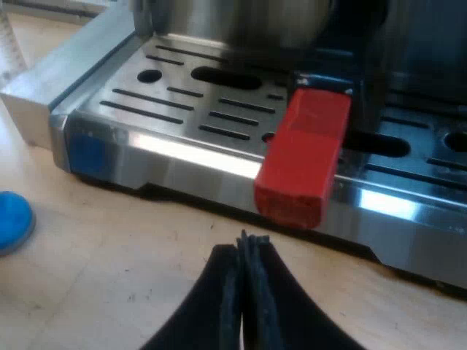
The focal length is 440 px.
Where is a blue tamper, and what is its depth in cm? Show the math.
Location: (11, 219)
Endpoints: (17, 194), (17, 248)
Size in pixels = 248 - 194 = 54 px
True size ~ 3.7 cm
Distance from the camera = focal length * true size / size in pixels = 440 * 3.7 / 54 = 30.1 cm
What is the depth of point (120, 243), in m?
0.303
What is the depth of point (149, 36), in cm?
38.4
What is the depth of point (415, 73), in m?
0.320
